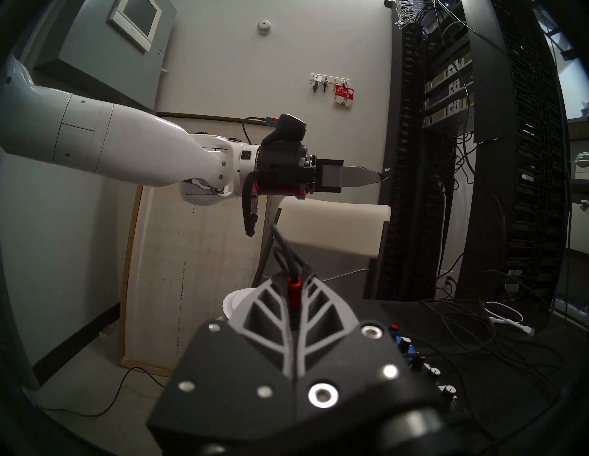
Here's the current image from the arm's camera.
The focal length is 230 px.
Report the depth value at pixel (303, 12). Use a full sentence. The z-distance from the camera to pixel (303, 12) is 107.1 cm.
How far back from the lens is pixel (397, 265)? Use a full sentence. In this image, the depth of pixel (397, 265) is roughly 110.6 cm.
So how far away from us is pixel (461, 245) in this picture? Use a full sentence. Pixel (461, 245) sits 125.6 cm from the camera.
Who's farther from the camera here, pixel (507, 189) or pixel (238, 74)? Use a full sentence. In this photo, of pixel (507, 189) and pixel (238, 74), the more distant one is pixel (238, 74).
